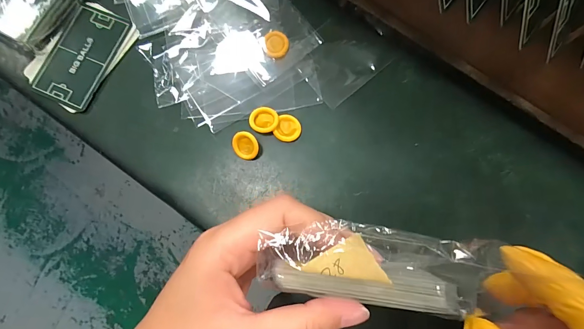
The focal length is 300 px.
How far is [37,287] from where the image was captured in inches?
38.36

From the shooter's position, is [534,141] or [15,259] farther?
[15,259]

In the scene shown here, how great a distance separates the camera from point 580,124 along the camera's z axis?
0.176m

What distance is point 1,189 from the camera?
103.3 centimetres

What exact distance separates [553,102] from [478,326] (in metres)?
0.141

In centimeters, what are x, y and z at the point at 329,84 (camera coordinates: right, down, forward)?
(2.8, -6.0, 22.2)

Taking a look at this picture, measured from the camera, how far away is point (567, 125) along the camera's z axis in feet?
0.597

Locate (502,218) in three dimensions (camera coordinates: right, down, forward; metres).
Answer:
(0.140, 0.036, 0.197)

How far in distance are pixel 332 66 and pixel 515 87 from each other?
0.119 metres

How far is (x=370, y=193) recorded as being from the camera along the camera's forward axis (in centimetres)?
20.8

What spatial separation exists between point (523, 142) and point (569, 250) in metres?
0.076

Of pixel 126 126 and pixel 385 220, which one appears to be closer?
pixel 385 220

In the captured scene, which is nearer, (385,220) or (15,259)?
(385,220)

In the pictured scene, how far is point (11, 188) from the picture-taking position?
1031 mm

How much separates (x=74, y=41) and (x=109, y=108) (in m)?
0.069

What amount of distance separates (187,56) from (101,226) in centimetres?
100.4

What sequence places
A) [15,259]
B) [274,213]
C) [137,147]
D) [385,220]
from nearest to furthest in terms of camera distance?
[274,213] < [385,220] < [137,147] < [15,259]

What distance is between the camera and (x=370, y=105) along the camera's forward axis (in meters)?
0.220

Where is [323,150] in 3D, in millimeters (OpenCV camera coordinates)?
(23, -10, 216)

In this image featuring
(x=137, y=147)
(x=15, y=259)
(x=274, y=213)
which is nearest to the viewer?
(x=274, y=213)

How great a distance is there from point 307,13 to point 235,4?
0.061 metres

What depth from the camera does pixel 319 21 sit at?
0.233 m

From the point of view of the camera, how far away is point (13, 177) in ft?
3.438
